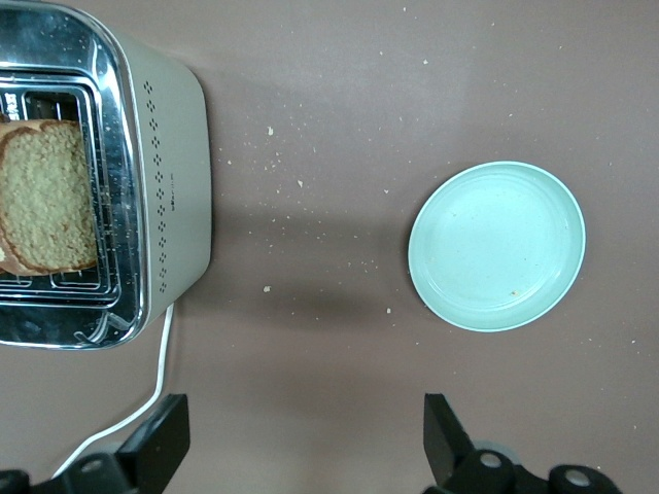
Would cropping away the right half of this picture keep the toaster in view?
yes
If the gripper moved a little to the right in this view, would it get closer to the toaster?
no
